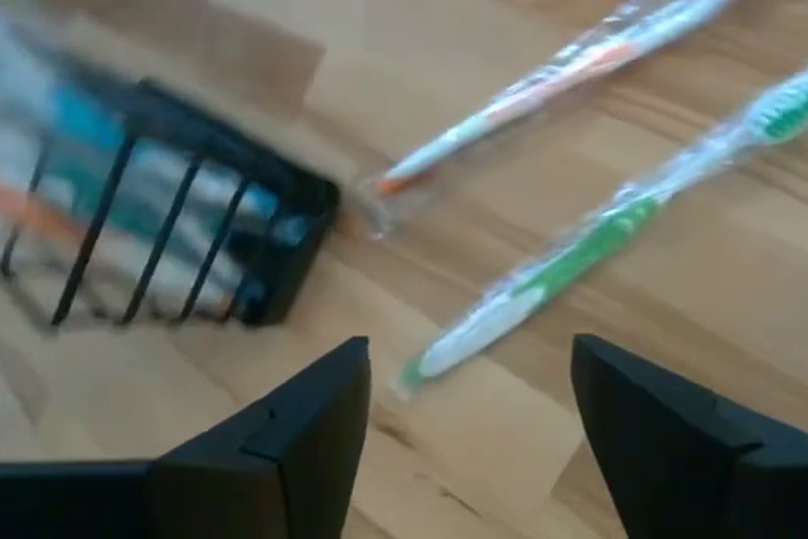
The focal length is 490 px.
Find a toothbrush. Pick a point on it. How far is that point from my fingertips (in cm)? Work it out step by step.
Where the fingertips would meet: pixel (479, 353), depth ≈ 10.9 cm
Toothbrush: pixel (801, 102), depth ≈ 15.0 cm
Forward = object depth − fingertip depth = 15.0 − 10.9 = 4.1 cm
Right of the fingertips ≈ 10.5 cm
Down from the fingertips ≈ -7.1 cm
Straight-line distance = √(forward² + right² + down²) = √(4.1² + 10.5² + (-7.1)²) = 13.3 cm
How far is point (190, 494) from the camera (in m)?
0.040
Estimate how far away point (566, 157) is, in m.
0.192
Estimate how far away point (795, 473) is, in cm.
4.9
